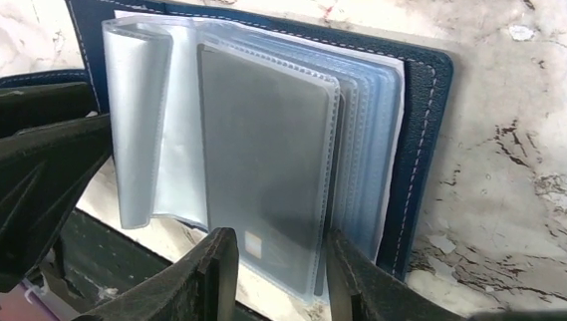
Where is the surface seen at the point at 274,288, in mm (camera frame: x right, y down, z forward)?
(-4, 60, 200)

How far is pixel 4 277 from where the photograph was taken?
0.180m

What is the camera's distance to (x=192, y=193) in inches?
7.47

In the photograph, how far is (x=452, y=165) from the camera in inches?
4.90

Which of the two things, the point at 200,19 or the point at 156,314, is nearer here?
the point at 156,314

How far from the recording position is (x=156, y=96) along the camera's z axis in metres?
0.169

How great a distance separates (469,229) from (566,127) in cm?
4.1

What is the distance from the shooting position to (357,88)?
123 mm

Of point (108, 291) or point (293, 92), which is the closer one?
point (293, 92)

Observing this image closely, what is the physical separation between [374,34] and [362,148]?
3.3cm

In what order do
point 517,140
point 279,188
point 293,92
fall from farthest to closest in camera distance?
point 279,188 > point 293,92 > point 517,140

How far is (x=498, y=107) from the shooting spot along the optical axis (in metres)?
0.111

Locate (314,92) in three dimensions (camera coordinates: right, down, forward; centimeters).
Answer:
(0.9, -2.0, 12.8)

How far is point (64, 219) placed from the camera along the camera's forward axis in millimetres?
195

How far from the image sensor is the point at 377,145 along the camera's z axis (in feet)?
0.418

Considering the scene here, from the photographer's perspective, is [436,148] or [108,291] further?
[108,291]

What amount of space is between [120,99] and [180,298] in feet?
0.346

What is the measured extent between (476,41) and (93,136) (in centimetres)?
15.3

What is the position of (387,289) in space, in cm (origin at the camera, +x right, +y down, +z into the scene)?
(2.2, 2.7, 8.8)

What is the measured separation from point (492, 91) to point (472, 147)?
0.055 feet

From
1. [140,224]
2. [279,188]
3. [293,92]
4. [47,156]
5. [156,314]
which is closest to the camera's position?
[156,314]

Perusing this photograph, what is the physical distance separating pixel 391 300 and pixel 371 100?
0.197 ft

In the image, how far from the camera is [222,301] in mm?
118
